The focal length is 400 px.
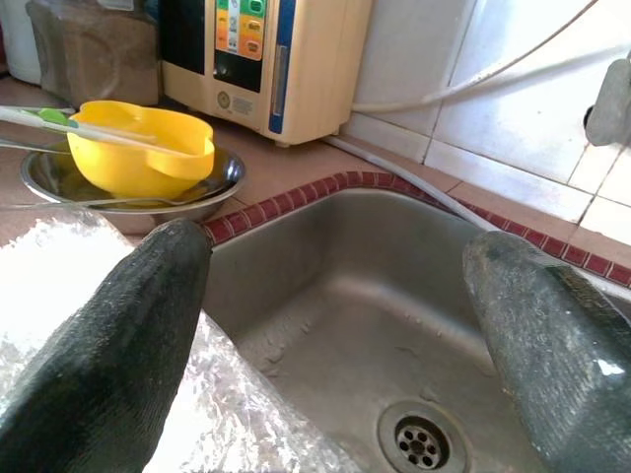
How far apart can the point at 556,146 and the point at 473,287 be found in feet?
1.377

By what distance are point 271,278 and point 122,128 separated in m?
0.196

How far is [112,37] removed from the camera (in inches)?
17.64

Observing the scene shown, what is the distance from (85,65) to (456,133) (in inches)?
17.26

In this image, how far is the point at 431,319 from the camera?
473mm

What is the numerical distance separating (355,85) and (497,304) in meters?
0.509

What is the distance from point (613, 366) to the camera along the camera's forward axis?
2.23 inches

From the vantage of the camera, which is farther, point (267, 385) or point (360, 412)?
point (360, 412)

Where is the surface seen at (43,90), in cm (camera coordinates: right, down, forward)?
(-36.0, -18.9, 53.5)

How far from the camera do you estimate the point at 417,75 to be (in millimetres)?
491

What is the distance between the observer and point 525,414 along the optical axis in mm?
73

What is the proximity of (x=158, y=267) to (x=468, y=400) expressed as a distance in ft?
1.385

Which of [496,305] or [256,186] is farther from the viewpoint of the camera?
[256,186]

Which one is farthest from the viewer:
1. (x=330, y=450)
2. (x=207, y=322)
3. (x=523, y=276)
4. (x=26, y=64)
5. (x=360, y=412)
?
(x=26, y=64)

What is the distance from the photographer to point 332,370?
0.421 meters

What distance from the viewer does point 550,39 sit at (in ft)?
1.286

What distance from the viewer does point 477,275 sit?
9.0cm

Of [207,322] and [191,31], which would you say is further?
[191,31]

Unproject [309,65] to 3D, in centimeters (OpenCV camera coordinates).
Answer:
(-0.2, -17.1, 41.1)

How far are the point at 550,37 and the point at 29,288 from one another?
475mm

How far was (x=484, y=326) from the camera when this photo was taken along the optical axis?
0.087 metres

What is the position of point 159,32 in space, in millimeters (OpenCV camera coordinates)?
(-188, -245, 490)

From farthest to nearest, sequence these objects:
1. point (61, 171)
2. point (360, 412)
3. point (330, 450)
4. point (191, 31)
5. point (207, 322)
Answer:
point (191, 31) → point (360, 412) → point (61, 171) → point (207, 322) → point (330, 450)
